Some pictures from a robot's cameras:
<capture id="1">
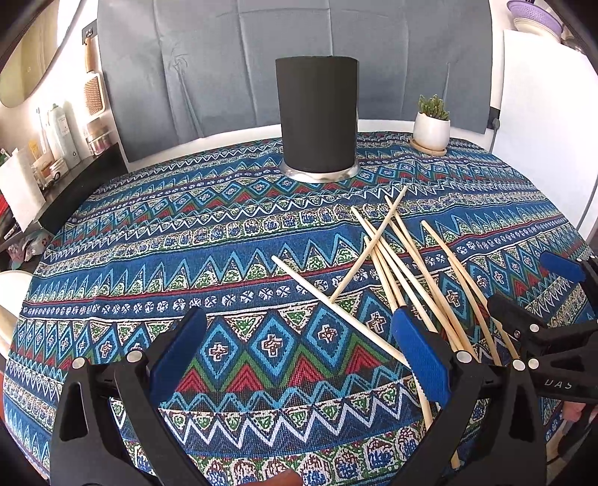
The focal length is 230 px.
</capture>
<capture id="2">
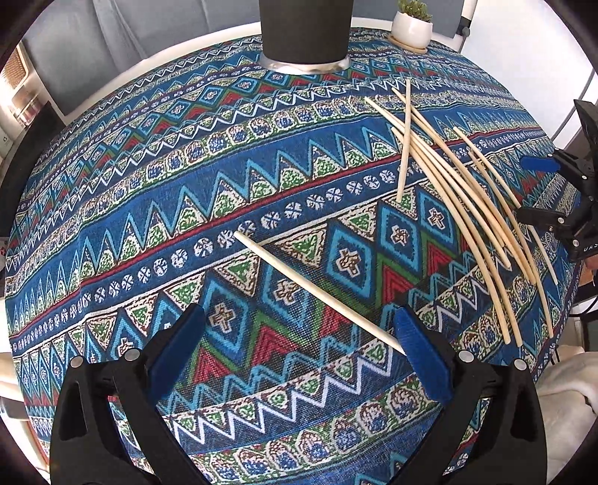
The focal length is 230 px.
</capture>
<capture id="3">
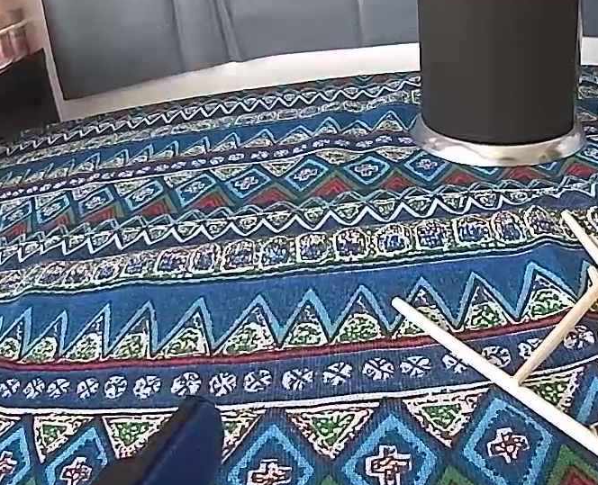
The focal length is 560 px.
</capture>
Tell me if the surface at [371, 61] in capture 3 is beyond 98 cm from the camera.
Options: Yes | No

No

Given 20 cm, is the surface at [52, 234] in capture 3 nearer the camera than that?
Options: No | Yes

No

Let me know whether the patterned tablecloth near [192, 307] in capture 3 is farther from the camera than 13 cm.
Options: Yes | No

Yes

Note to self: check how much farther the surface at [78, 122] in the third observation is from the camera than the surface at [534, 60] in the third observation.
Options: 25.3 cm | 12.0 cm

25.3 cm

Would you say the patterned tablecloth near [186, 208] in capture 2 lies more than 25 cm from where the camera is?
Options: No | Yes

No

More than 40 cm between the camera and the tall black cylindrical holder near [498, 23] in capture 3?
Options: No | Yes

No

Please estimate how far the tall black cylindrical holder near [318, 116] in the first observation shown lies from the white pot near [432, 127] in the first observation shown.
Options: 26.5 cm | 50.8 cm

26.5 cm

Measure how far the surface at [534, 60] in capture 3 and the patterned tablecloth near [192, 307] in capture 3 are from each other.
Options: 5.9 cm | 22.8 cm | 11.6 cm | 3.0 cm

22.8 cm

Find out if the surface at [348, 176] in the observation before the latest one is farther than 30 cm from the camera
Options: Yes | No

No

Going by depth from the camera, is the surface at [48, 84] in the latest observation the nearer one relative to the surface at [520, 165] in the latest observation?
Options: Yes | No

No

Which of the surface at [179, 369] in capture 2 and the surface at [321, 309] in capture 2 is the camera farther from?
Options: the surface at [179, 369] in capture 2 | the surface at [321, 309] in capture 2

the surface at [321, 309] in capture 2

